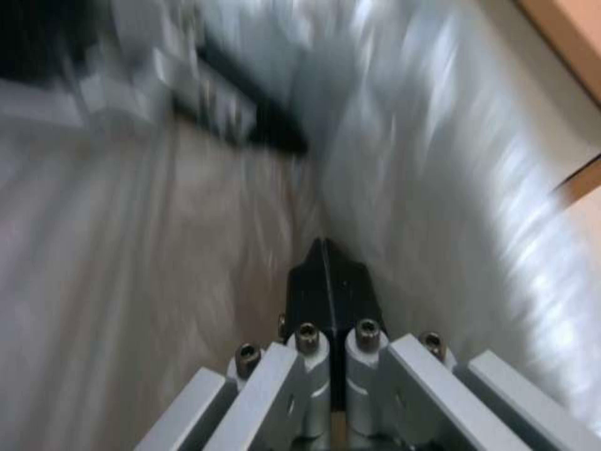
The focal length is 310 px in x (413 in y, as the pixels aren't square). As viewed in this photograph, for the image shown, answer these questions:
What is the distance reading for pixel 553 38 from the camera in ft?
0.686

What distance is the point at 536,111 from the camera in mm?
230

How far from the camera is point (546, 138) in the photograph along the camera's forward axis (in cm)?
23.0

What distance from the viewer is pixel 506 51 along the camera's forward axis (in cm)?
23.7

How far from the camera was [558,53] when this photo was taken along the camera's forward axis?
21.0cm
